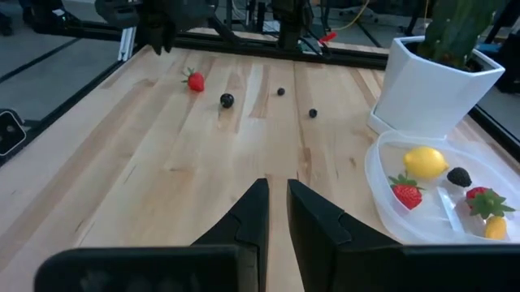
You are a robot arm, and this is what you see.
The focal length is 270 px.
> How broad is the small yellow toy lemon seen at x=423, y=159? Answer in cm.
4.8 centimetres.
> Guess how far the larger dark berry seen at x=459, y=178 is from the lens. Answer in cm.
34.9 centimetres.
> Estimate, in the real 3D scene, the distance from the larger dark berry seen at x=459, y=178 to the small yellow toy lemon seen at x=423, y=159. Answer in cm.
5.7 centimetres.
